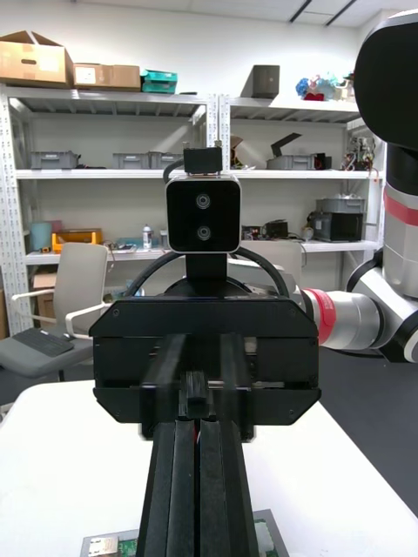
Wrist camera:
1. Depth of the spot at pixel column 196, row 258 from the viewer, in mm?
223 mm
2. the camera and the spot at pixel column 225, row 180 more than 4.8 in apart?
Yes
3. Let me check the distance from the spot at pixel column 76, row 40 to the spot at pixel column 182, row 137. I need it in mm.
1039 mm
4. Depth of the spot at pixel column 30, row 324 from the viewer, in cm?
220.3 cm
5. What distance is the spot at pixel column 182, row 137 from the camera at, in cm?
281.0 cm
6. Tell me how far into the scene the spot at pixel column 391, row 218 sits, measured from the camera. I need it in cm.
35.5 cm
